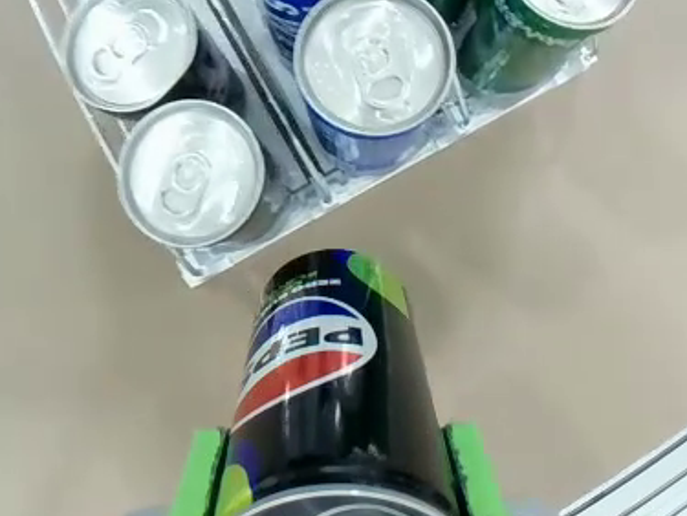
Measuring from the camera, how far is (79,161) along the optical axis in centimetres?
35.2

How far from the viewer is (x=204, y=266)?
336 millimetres

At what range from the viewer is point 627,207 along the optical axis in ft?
1.15

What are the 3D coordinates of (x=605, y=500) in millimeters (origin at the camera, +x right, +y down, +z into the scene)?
(219, 203, 497)

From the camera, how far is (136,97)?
0.23 metres

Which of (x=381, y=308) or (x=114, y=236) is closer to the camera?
(x=381, y=308)

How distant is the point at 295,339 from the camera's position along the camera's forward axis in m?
0.15

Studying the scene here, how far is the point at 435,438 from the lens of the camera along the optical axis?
13.0 centimetres

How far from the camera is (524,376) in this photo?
13.93 inches

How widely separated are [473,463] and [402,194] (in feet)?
0.77

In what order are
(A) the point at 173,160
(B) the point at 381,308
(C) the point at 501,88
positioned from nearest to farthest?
(B) the point at 381,308
(A) the point at 173,160
(C) the point at 501,88

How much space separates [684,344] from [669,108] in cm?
13.9

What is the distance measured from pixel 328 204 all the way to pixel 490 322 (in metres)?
0.11

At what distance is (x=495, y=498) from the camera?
11.7 cm

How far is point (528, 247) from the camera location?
1.154 ft

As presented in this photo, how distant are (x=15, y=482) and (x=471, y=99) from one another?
1.154ft

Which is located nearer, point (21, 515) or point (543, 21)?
point (543, 21)

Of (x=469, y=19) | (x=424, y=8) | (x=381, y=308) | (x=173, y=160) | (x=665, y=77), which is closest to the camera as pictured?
(x=381, y=308)

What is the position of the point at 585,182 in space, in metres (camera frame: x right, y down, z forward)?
(0.135, -0.042, 0.350)

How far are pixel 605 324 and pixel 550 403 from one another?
0.05m

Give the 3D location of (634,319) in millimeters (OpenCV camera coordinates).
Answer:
(167, 35, 353)

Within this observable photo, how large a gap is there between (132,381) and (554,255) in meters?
0.25

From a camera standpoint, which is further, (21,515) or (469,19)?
(21,515)
